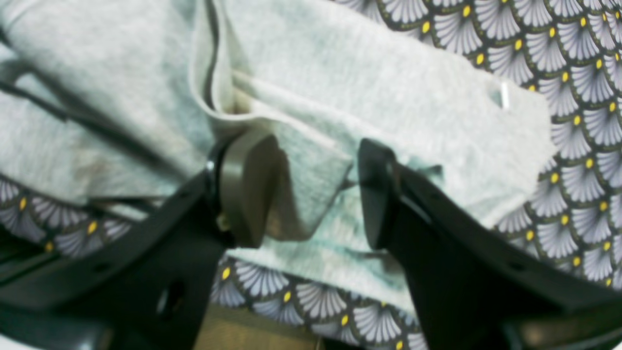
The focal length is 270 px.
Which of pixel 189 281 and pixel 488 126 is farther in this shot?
pixel 488 126

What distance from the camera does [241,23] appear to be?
0.399 ft

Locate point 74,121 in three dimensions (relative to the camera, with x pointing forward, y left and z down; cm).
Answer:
(13.1, 11.8, -2.7)

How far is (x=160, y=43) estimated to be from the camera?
12.7 cm

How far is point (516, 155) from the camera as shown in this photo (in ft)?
0.444

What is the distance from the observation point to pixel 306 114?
12.5cm

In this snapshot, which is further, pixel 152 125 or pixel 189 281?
pixel 152 125

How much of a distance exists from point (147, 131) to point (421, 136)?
0.134m

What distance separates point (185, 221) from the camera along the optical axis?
0.072 meters

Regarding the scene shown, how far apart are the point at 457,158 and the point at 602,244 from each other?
138 millimetres

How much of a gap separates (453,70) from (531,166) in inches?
2.59

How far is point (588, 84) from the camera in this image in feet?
0.542

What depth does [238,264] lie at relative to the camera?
0.153 meters

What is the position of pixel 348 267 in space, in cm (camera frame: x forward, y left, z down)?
(14.6, -2.0, 5.0)

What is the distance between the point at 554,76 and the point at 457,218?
16.4 cm

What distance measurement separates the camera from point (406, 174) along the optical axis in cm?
8.9

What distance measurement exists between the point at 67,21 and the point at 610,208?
0.327m

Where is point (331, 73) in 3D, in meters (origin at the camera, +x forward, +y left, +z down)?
(0.123, -0.009, -0.047)

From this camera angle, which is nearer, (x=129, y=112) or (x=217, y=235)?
(x=217, y=235)

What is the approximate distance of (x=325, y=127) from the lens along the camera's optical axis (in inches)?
4.95

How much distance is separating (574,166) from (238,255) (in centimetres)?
21.6
